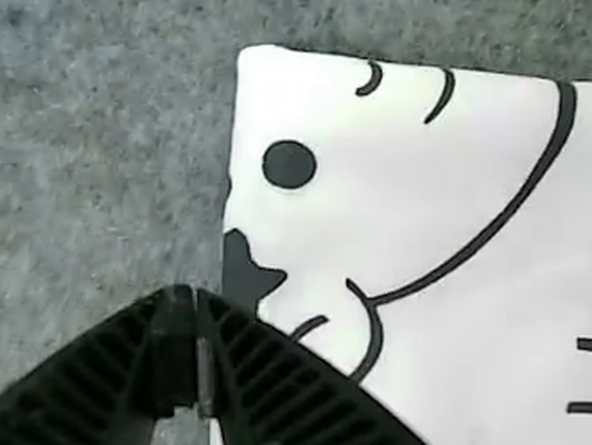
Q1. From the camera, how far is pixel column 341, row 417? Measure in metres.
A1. 0.099 m

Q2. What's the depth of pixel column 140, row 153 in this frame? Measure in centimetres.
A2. 16.7 cm

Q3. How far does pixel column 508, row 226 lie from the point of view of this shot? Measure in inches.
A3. 6.8 in

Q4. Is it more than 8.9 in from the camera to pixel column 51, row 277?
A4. No

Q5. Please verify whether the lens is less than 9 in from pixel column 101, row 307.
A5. Yes

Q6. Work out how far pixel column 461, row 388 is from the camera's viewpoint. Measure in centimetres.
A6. 17.9 cm

